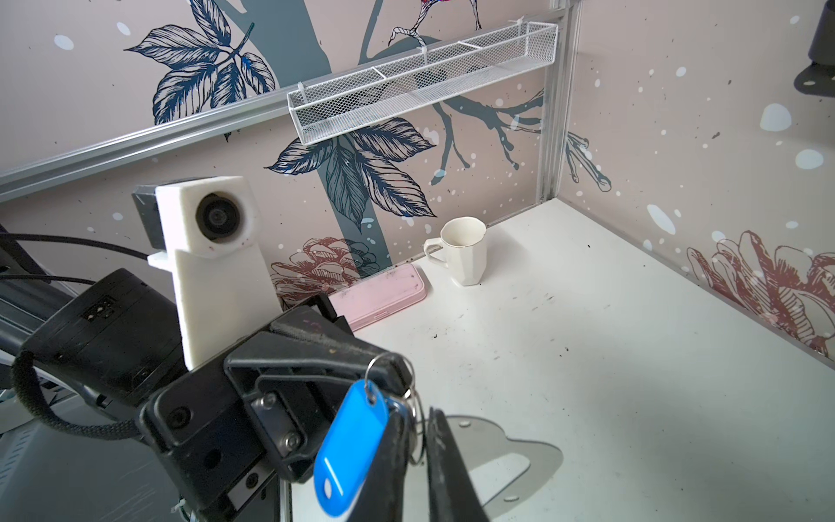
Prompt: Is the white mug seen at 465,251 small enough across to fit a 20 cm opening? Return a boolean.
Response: true

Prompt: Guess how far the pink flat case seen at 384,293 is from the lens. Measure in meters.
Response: 0.588 m

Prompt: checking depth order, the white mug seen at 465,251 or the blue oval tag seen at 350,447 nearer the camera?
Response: the blue oval tag

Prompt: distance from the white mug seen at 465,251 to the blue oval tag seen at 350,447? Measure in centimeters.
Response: 44.5 cm

